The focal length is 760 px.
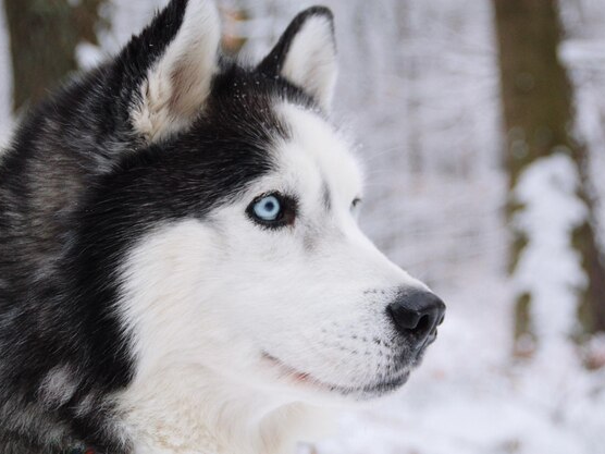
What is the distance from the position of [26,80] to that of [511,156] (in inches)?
205

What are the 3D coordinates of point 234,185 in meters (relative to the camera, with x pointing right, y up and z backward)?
(-0.19, 0.12, -2.14)

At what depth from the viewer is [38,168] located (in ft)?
7.18

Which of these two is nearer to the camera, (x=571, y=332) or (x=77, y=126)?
(x=77, y=126)

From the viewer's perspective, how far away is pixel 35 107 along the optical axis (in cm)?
245

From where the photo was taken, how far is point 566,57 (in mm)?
7938

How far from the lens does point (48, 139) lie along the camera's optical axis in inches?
88.2

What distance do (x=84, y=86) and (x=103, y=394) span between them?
937 millimetres

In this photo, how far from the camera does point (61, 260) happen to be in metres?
2.03

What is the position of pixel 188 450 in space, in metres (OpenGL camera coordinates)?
(-0.32, -0.63, -2.12)

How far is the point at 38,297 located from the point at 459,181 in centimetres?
1326

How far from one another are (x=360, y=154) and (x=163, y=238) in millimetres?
1153

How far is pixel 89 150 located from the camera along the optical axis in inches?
83.6

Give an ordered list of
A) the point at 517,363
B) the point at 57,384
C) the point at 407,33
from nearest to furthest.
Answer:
the point at 57,384 → the point at 517,363 → the point at 407,33

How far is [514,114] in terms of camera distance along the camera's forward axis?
790cm

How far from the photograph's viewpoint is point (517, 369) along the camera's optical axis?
22.0ft

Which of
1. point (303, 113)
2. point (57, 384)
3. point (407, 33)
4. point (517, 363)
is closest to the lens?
point (57, 384)

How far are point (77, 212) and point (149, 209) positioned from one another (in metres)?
0.20

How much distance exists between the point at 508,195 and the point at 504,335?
3.74 meters

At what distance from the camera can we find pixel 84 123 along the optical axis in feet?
7.12

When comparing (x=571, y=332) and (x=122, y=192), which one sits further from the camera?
(x=571, y=332)

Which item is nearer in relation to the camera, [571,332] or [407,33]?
[571,332]

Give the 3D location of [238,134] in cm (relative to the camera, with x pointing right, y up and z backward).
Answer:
(-19, 28, -227)
